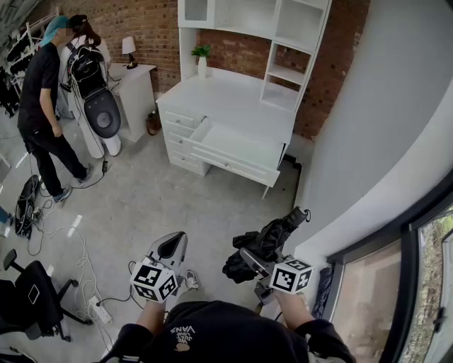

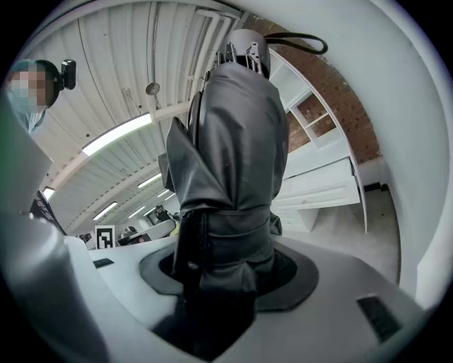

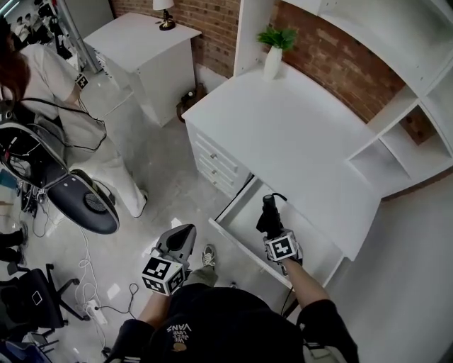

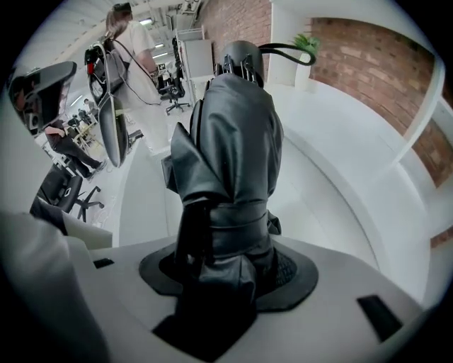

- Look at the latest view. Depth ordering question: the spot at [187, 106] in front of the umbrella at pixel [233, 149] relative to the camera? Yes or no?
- No
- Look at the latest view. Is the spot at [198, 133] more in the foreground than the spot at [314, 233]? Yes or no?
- Yes
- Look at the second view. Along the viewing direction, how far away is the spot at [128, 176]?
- Around 2.71 meters
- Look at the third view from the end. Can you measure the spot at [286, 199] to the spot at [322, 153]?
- Around 0.52 meters
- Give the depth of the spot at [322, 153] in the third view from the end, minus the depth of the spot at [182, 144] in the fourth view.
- 0.64 meters
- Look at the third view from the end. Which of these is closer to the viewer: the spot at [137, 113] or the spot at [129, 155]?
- The spot at [137, 113]
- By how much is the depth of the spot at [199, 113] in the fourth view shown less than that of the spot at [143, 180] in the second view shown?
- 3.19 meters
